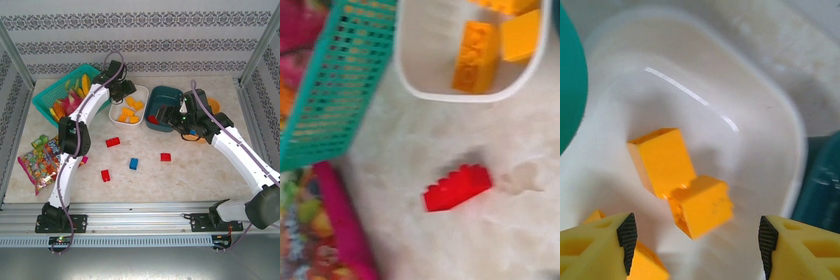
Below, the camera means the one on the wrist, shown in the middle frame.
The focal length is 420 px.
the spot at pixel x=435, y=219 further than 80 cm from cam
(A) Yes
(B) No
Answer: B
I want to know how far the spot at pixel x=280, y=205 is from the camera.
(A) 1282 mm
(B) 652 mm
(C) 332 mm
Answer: B
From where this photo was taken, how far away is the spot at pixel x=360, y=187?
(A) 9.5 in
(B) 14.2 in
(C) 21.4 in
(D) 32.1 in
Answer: C
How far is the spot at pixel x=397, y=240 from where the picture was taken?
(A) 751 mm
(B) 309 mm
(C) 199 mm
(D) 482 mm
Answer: D
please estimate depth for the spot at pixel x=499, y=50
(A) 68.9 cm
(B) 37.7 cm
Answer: B
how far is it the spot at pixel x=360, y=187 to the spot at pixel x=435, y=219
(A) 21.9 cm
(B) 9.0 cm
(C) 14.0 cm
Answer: C
